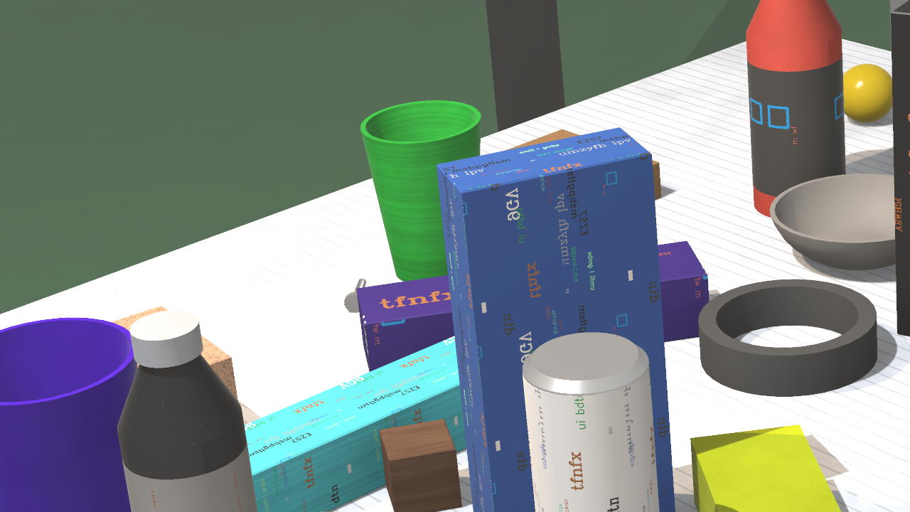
Query: Point 850,37 and the cup at 416,176: which of them is farther from the lens?
Result: Point 850,37, it's more distant.
Query: The cube at 421,467 or point 584,97, farther from camera?
Result: Point 584,97, by depth.
Query: What's the distance from my viewpoint to the bolt at 352,297?
Result: About 1.31 meters from the camera.
Query: I need to know which of point 637,32 and point 398,426 is farther from the camera.
Result: I'd go with point 637,32.
Query: Find the distance between point 441,338 and the camera.
Result: 1.22 meters.
Query: Estimate how far from the lens point 728,357 is.
Result: About 1.18 meters from the camera.
